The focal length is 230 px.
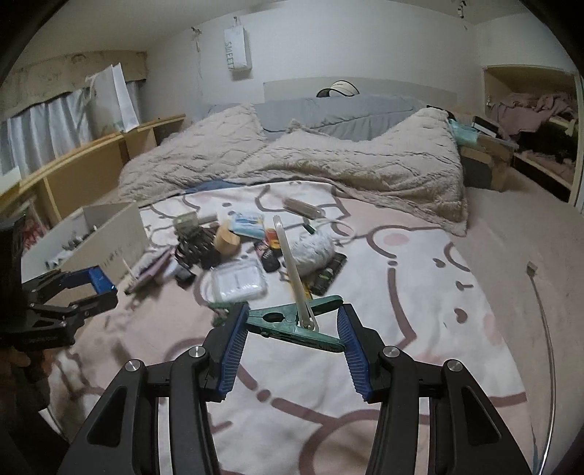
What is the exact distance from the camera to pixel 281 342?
0.222m

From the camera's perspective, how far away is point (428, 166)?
15.28 inches

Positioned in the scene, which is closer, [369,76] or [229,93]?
[369,76]

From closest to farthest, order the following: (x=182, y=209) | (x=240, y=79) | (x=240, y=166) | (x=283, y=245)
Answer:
1. (x=283, y=245)
2. (x=182, y=209)
3. (x=240, y=166)
4. (x=240, y=79)

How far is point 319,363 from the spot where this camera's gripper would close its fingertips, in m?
0.100

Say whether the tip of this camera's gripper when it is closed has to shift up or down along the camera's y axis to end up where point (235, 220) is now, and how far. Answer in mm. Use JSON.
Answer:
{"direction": "up", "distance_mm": 95}

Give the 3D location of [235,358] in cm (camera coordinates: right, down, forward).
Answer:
(-2.5, 4.6, 8.7)

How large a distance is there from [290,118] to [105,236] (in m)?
0.824

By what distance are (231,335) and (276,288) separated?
203 millimetres

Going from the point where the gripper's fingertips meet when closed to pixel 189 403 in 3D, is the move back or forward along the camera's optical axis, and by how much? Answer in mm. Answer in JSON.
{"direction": "back", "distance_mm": 80}

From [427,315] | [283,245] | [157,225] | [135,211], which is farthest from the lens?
[157,225]

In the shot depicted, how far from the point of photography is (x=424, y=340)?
19.1 centimetres

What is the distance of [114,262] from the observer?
32.7 cm

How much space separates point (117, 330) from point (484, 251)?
2.017 ft

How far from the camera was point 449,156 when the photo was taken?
1.248 feet

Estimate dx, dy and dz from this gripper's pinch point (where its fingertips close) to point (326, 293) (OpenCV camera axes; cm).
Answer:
(3.9, 1.5, 14.4)

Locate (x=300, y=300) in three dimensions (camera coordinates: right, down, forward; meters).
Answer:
(0.004, 0.026, 0.118)

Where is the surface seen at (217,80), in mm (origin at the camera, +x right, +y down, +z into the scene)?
(-459, -1026, 1010)

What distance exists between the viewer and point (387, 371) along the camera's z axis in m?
0.068

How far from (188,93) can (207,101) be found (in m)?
0.167

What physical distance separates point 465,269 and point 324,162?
15.39 inches

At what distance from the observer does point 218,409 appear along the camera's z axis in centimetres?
16.0

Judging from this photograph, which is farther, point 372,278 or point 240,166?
point 240,166

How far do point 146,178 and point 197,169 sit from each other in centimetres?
18.6

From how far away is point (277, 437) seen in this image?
13.6 cm

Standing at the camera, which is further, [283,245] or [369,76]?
[369,76]

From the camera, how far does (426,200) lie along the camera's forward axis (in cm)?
40.0
